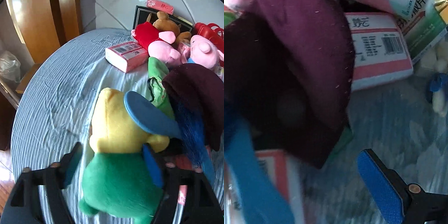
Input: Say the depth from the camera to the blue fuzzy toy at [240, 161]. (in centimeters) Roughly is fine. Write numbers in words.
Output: sixteen centimetres
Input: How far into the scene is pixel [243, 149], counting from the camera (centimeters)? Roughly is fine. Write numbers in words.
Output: seventeen centimetres
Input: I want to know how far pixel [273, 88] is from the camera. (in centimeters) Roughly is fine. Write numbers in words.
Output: eighteen centimetres
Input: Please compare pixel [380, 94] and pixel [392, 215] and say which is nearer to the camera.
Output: pixel [392, 215]
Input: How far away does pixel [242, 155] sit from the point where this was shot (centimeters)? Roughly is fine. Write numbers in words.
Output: seventeen centimetres
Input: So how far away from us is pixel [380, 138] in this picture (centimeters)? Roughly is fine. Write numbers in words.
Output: twenty-four centimetres
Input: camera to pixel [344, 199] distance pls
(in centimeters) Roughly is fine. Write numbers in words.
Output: twenty-two centimetres
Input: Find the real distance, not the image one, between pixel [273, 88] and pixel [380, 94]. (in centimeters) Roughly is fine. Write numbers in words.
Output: fifteen centimetres
